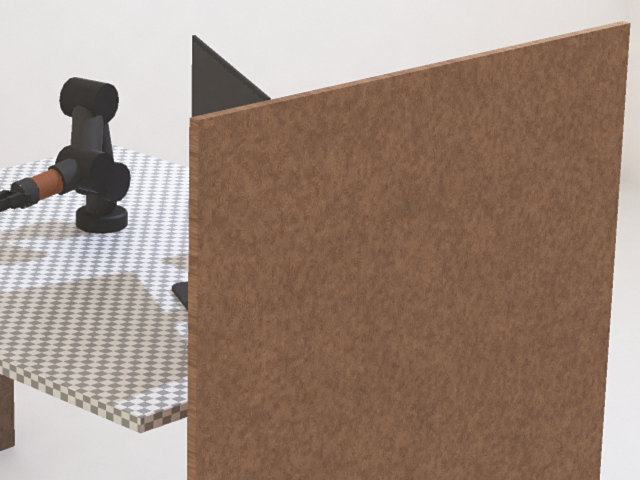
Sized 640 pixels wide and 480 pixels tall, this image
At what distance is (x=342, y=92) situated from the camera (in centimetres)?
367.0

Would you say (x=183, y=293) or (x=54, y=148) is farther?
(x=54, y=148)

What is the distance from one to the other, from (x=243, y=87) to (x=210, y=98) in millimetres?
236

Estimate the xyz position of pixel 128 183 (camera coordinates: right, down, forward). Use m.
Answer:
(-0.398, -0.118, 4.683)

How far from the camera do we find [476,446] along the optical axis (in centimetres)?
416.2

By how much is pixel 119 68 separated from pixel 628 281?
1783 mm

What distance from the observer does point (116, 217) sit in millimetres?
4660

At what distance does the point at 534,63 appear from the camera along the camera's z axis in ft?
13.20

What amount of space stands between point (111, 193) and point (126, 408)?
3.202ft

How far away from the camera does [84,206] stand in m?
4.72

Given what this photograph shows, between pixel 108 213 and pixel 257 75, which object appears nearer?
pixel 108 213

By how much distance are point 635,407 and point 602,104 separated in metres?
2.21

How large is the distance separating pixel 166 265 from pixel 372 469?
0.74 metres

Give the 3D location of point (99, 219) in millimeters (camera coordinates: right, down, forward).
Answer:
(-455, -42, 4647)

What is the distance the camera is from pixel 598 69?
416.8 centimetres

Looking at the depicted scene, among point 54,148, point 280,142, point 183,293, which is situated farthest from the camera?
point 54,148

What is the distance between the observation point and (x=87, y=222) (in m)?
4.66

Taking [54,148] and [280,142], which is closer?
[280,142]

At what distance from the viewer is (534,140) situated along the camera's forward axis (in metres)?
4.08

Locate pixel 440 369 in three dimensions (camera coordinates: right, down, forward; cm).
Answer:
(21.6, 23.2, 402.9)

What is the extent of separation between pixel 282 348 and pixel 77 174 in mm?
934

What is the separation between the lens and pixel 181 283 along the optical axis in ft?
14.22

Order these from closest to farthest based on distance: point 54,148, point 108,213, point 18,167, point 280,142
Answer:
point 280,142 < point 108,213 < point 18,167 < point 54,148
